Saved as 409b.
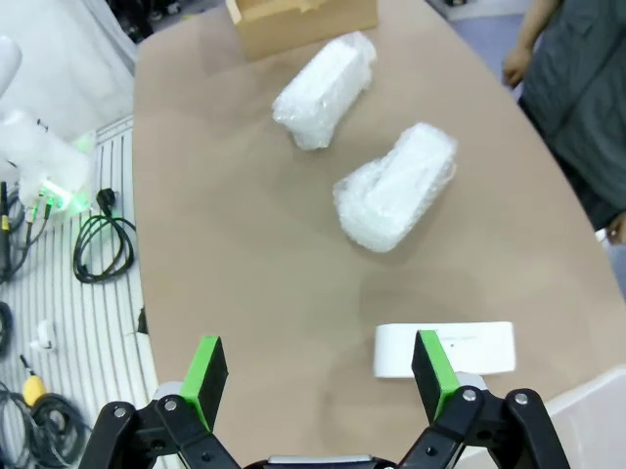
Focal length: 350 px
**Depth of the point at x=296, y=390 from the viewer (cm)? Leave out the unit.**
36.4

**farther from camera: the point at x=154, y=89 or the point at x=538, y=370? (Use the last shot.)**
point at x=154, y=89

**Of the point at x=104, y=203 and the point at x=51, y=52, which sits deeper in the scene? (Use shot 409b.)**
point at x=51, y=52

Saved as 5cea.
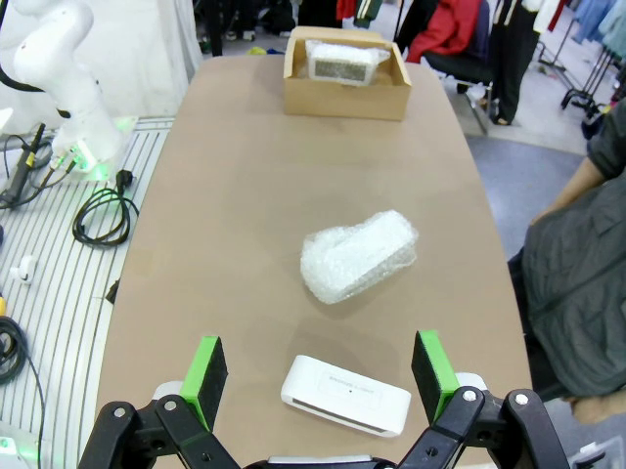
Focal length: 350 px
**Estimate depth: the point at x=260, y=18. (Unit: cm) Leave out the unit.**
265.6

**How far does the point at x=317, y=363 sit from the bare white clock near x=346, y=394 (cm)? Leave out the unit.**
4.5

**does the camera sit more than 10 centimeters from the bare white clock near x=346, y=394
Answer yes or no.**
yes

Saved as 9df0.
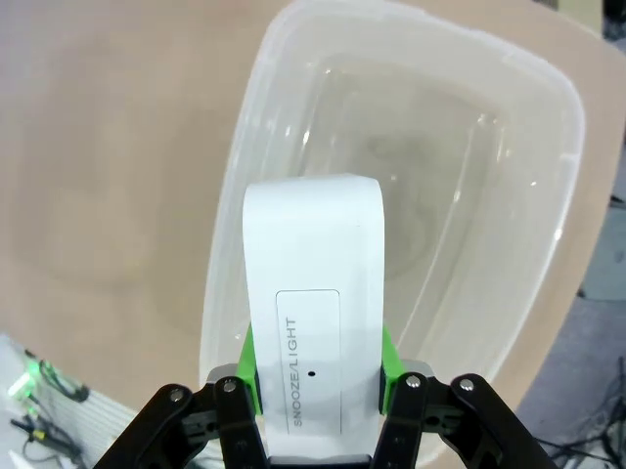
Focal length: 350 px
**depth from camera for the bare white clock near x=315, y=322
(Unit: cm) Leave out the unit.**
11.5

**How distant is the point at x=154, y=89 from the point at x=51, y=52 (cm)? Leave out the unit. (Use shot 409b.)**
116.3

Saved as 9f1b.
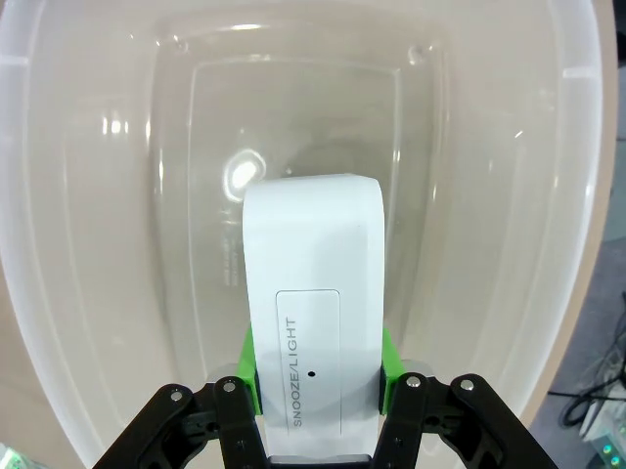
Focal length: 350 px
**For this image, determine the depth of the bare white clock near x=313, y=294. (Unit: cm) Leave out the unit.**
11.0

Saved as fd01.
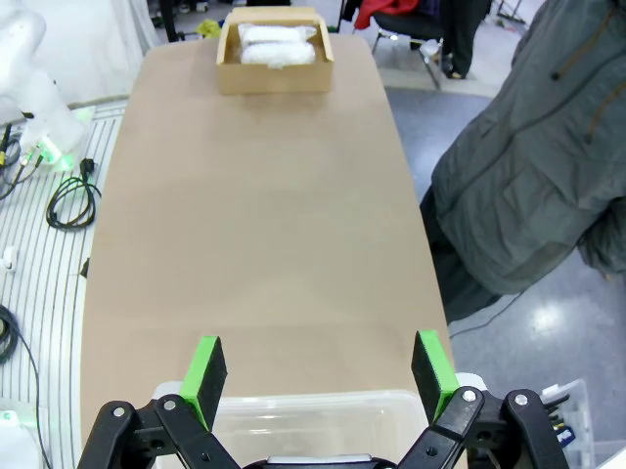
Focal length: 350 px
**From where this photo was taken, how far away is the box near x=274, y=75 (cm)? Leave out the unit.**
69.0

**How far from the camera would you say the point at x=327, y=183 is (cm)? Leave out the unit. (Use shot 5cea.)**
58.8

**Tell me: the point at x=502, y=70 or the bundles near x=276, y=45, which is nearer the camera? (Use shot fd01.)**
bundles near x=276, y=45

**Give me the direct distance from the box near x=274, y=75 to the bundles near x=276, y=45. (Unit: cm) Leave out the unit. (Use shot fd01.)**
7.5

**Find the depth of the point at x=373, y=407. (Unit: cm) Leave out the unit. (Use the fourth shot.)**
12.2

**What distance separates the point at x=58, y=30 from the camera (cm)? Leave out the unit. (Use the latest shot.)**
121.6

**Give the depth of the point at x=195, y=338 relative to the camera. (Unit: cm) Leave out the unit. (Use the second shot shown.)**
43.8

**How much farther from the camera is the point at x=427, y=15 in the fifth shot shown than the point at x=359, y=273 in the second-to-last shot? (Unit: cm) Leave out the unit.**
180.1

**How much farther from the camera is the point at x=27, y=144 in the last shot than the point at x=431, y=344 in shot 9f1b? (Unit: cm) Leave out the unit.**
48.2

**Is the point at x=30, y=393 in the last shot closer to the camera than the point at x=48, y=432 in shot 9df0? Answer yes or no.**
yes

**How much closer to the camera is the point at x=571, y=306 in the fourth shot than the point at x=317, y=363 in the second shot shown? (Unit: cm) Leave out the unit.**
14.4

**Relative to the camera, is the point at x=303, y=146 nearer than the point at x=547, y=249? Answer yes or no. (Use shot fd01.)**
no

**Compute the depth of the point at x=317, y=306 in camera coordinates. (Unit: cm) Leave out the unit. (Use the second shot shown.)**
47.1

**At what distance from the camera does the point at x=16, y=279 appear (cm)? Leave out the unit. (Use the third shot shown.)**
41.5

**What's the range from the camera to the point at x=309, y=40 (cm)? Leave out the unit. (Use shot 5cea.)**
69.5

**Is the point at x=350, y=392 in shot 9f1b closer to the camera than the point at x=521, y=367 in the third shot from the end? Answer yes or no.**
yes

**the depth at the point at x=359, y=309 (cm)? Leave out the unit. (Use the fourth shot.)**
11.2

